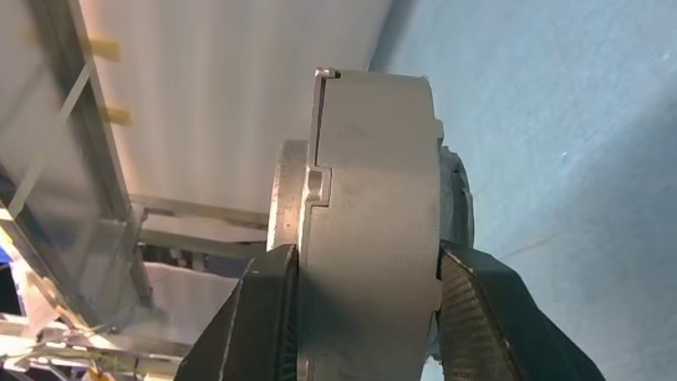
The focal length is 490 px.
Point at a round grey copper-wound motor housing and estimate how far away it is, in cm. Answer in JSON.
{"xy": [355, 197], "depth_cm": 9.1}
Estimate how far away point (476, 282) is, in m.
0.07
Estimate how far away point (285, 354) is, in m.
0.07
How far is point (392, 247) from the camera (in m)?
0.09
